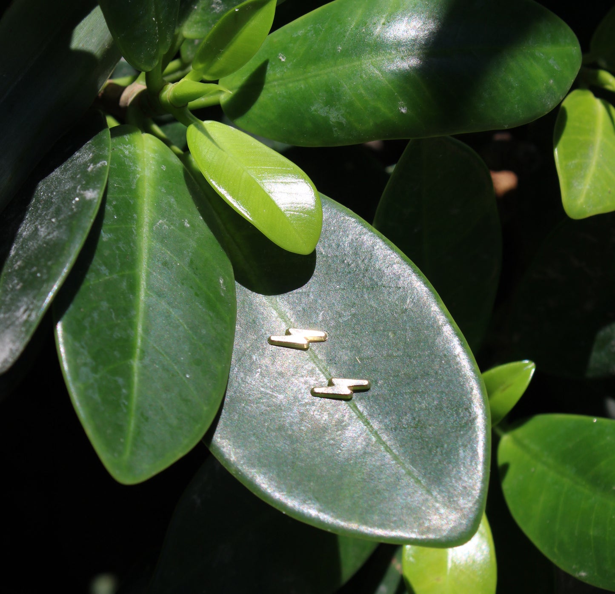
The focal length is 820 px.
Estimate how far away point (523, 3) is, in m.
0.122
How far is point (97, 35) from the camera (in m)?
0.121
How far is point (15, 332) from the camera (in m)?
0.101
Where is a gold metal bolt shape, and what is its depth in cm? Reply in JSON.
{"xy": [298, 338], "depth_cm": 12.1}
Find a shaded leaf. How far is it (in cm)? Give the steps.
Pixel: (147, 316)
Endpoints: (142, 478), (153, 138)
Span in pixels = √((153 - 142)² + (478 - 138)²) = 340 px
Real span ≈ 4.5 cm
Distance = focal length × real span / span in pixels = 820 × 4.5 / 340 = 10.9 cm
